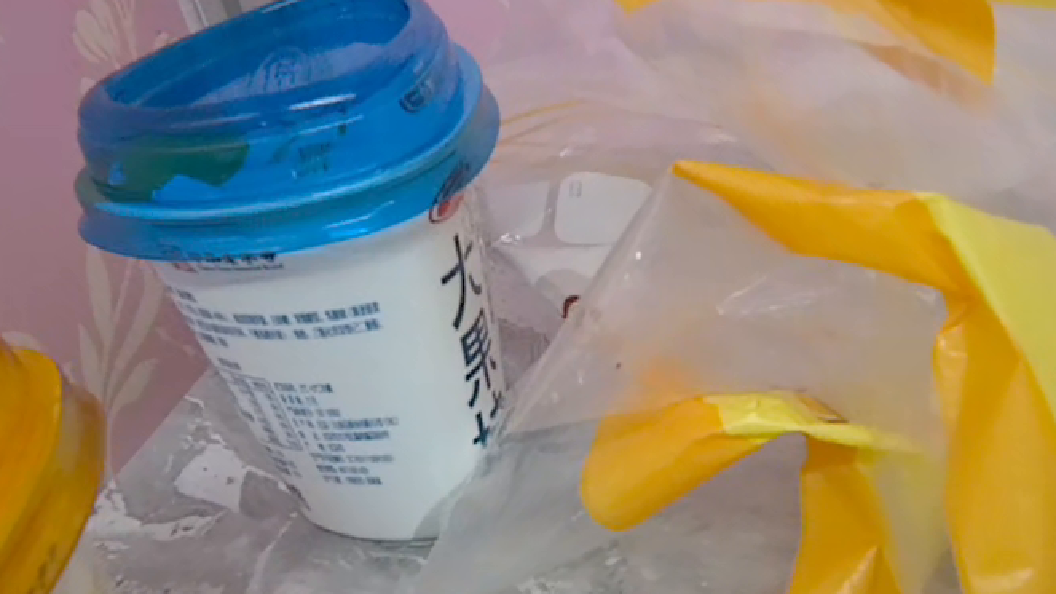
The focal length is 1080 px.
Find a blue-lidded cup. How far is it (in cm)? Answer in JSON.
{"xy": [289, 147], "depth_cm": 21.6}
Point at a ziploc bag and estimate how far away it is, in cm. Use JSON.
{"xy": [1023, 307], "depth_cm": 16.1}
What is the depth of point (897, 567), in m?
0.19
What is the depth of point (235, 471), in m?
0.33
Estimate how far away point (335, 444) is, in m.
0.26
